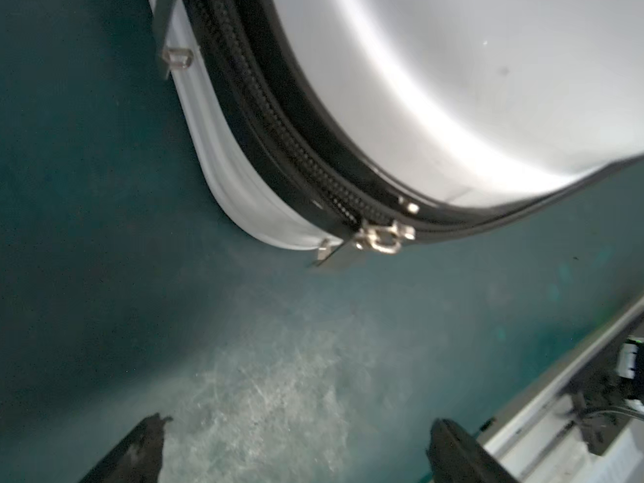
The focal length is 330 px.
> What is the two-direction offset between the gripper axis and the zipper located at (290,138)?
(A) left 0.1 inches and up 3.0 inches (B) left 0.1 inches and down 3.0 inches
A
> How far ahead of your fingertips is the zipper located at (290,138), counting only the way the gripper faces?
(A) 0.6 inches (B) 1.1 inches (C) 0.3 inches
B
